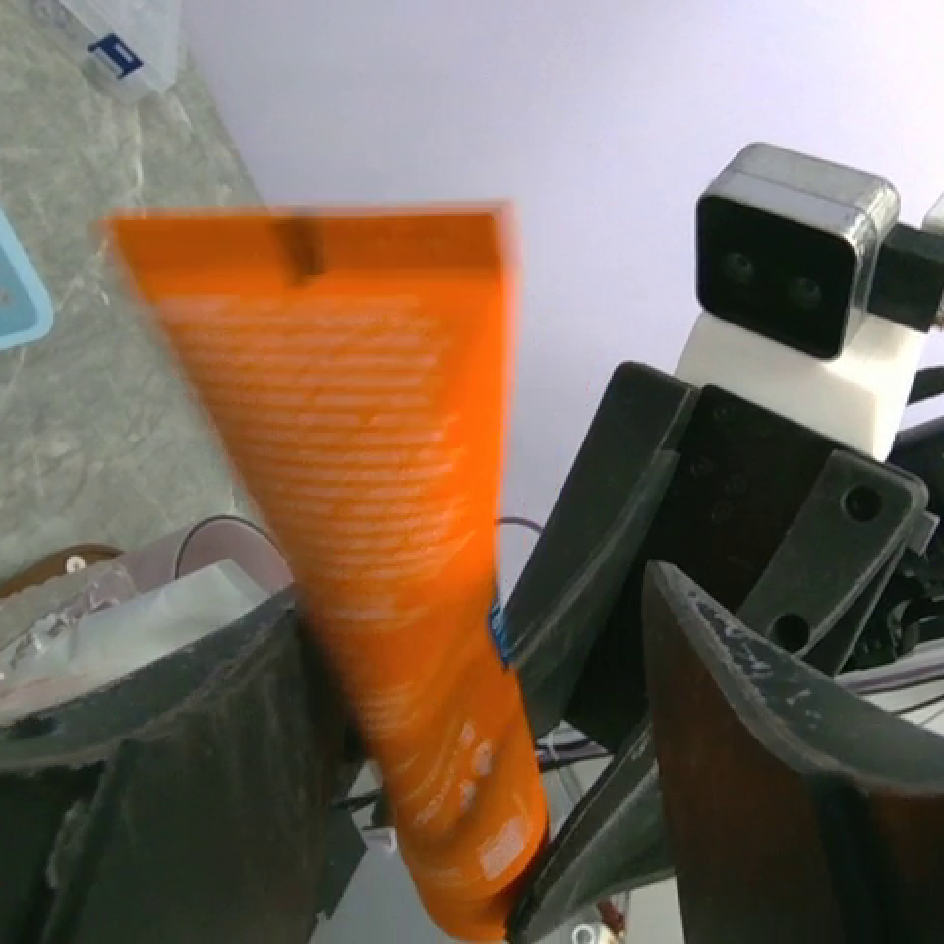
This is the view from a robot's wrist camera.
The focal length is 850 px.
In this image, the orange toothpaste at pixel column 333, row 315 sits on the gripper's left.
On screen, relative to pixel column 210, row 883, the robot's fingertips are higher.
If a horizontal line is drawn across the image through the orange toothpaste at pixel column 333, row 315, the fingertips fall below it.
